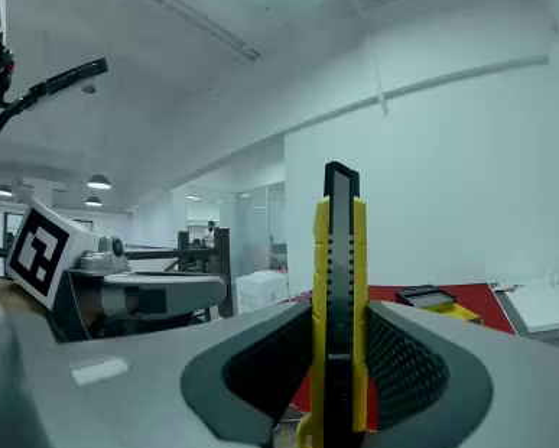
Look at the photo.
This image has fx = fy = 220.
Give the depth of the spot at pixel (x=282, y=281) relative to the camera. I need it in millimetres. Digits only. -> 1716
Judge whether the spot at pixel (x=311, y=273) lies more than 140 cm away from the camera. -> yes
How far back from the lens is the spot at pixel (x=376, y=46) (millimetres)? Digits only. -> 1359
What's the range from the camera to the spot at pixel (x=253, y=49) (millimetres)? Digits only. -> 2492
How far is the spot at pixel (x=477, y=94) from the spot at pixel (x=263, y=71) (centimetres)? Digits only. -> 239.9
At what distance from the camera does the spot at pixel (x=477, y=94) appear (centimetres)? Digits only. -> 87.5
